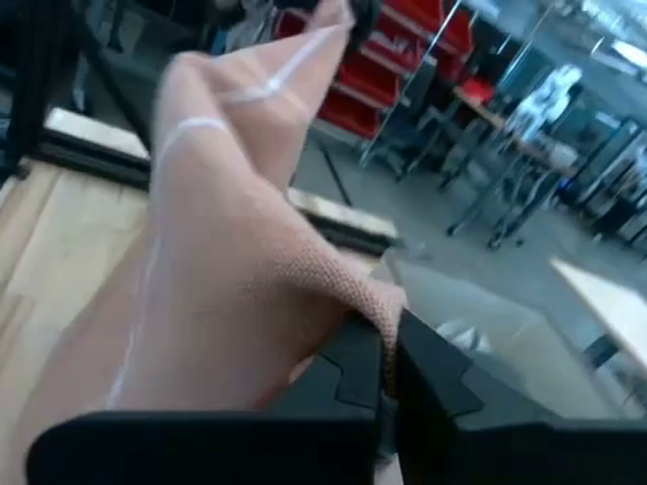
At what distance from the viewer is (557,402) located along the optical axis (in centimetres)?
54.2

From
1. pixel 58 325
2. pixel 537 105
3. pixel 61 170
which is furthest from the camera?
pixel 537 105

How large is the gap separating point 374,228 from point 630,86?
5007 millimetres

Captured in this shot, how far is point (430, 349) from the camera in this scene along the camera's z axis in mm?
77

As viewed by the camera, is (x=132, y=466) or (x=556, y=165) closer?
(x=132, y=466)

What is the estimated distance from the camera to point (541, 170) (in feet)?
12.392

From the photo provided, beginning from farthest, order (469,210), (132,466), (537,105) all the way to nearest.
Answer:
(469,210)
(537,105)
(132,466)

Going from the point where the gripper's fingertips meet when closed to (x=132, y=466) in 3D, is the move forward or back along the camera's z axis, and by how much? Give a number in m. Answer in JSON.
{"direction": "back", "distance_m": 0.073}

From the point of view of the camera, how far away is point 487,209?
4173 mm

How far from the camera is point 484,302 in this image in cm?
59.9

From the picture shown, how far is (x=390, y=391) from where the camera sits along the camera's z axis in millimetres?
89

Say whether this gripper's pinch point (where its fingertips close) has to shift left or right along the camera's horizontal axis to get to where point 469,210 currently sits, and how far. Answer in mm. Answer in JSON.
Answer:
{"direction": "right", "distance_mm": 1300}

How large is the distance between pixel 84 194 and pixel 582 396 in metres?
0.736

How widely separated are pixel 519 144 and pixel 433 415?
3628 millimetres

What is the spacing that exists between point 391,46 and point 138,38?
6.332 ft

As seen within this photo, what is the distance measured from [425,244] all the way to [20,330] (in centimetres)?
298.8

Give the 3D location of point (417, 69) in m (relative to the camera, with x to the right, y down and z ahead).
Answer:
(0.774, -1.424, 3.559)

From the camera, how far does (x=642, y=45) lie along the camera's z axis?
14.438 ft

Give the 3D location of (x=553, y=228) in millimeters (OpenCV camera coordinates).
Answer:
(2626, -161, 4861)

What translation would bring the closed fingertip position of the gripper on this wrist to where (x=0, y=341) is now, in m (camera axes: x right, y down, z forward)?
(-0.332, 0.078, 0.328)

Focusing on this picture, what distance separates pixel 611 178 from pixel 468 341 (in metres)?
5.328

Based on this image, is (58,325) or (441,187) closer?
(58,325)

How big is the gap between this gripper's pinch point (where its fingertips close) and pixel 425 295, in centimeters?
47.0

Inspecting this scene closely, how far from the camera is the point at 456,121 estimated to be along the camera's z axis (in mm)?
4030

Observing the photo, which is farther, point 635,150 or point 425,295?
point 635,150

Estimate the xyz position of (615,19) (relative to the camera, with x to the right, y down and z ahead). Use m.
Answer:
(3.065, -2.342, 4.427)

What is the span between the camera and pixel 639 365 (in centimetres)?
137.8
